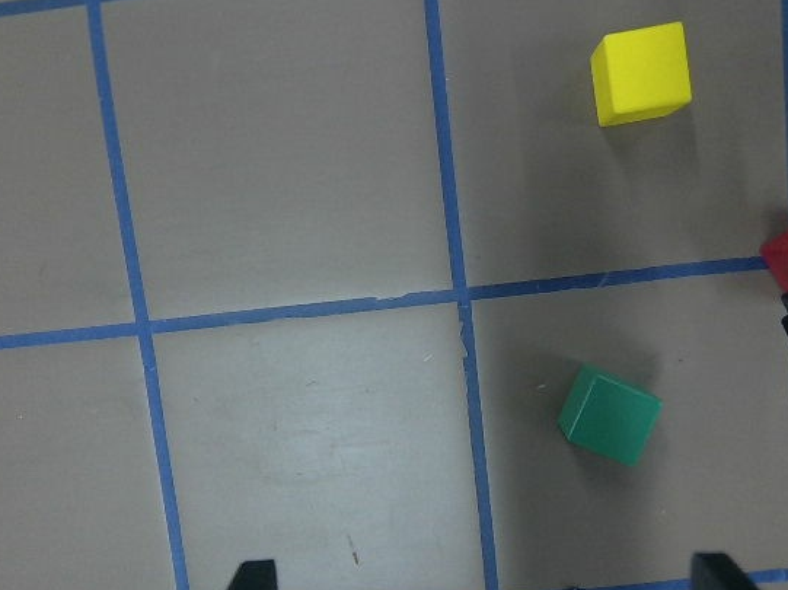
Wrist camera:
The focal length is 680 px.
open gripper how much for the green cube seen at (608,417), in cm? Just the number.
5.9
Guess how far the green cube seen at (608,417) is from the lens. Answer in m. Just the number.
0.451
